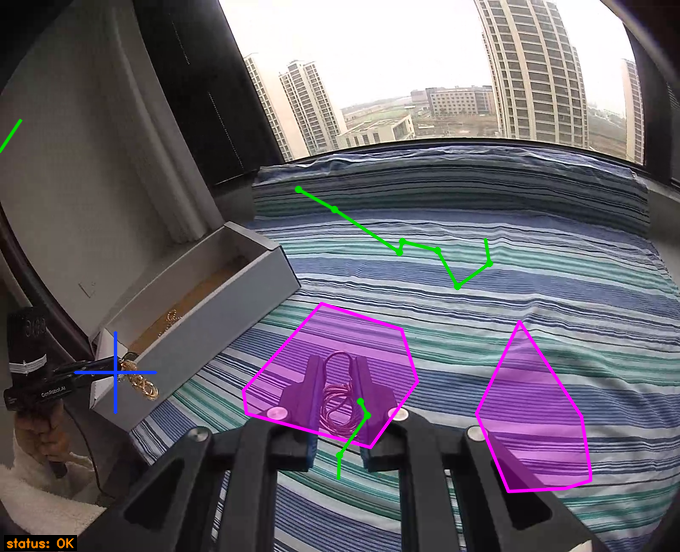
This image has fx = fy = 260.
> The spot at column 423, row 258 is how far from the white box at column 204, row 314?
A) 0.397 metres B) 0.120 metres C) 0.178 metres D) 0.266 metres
A) 0.397 metres
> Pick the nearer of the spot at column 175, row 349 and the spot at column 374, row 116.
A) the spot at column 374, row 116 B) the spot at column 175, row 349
B) the spot at column 175, row 349
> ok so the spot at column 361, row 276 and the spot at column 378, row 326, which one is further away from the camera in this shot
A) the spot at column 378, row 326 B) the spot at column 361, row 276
B) the spot at column 361, row 276
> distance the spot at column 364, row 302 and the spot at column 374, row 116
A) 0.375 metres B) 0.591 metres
B) 0.591 metres
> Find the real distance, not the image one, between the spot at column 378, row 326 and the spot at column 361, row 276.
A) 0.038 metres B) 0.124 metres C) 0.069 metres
B) 0.124 metres
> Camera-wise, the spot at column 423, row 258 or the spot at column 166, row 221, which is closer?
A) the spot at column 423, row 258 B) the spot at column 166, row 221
A) the spot at column 423, row 258
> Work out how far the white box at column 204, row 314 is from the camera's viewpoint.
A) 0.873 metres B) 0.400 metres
B) 0.400 metres
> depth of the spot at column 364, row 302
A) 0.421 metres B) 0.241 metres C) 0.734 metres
A) 0.421 metres
